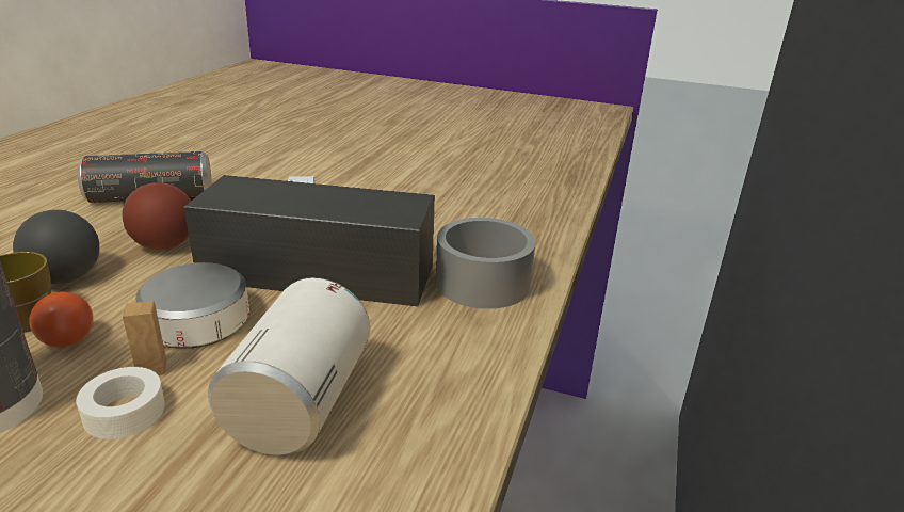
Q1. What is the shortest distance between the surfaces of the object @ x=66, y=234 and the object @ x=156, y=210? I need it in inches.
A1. around 1 inch

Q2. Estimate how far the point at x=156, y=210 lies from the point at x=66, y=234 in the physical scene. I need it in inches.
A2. around 3 inches

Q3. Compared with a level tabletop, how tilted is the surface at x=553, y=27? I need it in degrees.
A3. around 90 deg

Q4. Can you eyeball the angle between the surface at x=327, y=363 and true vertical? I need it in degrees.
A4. around 31 deg

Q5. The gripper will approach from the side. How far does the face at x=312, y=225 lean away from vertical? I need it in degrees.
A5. around 1 deg

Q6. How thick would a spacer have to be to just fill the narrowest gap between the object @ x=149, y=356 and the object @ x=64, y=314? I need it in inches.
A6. around 2 inches

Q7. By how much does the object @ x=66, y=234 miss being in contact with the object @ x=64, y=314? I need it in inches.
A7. around 2 inches

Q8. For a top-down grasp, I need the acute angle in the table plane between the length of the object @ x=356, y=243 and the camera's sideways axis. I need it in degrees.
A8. around 8 deg

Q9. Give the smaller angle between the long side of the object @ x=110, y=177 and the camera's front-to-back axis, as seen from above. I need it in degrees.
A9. around 75 deg

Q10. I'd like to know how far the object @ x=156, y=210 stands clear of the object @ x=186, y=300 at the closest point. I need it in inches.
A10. around 3 inches

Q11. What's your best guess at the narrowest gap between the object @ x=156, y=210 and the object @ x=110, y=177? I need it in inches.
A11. around 3 inches

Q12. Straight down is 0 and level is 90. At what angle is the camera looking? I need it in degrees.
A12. around 62 deg

